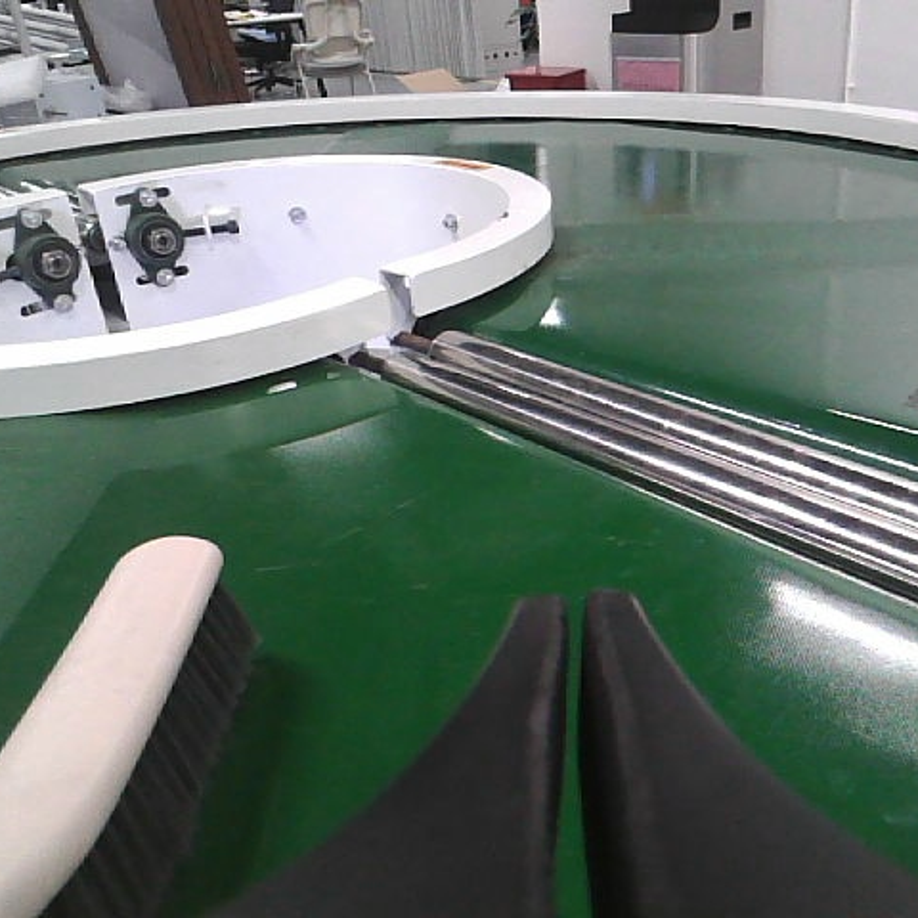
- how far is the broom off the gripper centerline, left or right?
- left by 5.1 inches
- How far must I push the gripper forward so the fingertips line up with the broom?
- 4.6 inches
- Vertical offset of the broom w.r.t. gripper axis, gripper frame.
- down by 3.7 inches
